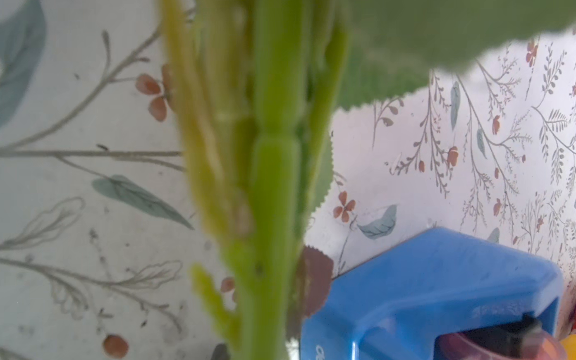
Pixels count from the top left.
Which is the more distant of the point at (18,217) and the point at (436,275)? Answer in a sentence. The point at (436,275) sits farther back.
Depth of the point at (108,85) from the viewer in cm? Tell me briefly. 6.7 cm, roughly.
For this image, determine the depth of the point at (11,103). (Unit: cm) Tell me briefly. 5.6 cm.
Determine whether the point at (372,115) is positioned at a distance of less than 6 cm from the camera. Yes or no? No.
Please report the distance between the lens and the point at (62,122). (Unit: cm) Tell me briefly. Estimated at 6.2 cm.
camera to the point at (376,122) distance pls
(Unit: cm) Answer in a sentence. The point at (376,122) sits about 13.5 cm away.
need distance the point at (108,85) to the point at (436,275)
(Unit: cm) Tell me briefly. Just about 14.7 cm.
